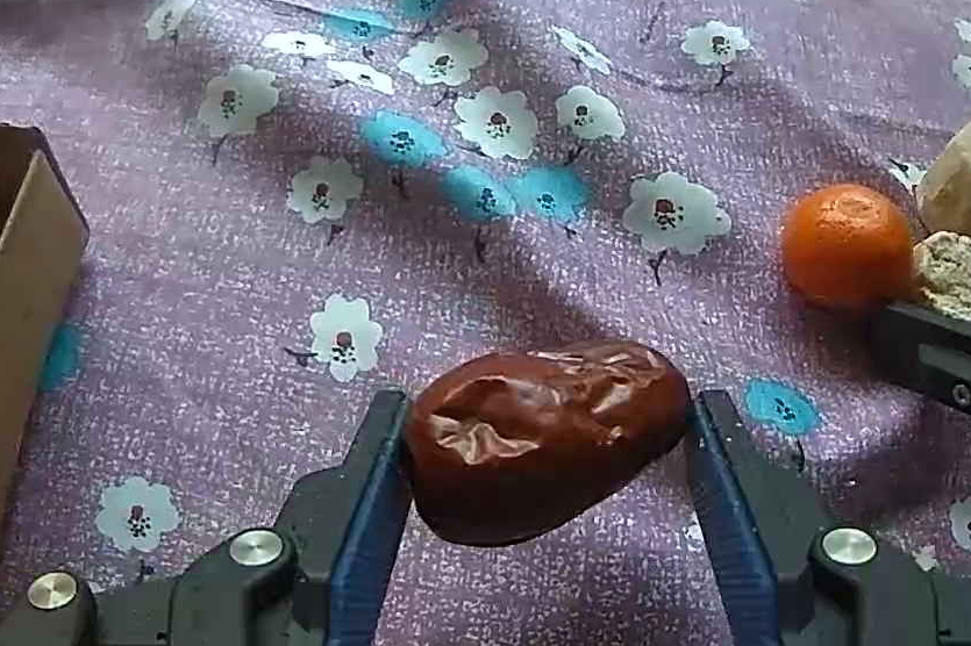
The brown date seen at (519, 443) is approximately 2.6 cm in width.
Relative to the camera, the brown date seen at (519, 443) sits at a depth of 9.6 cm.
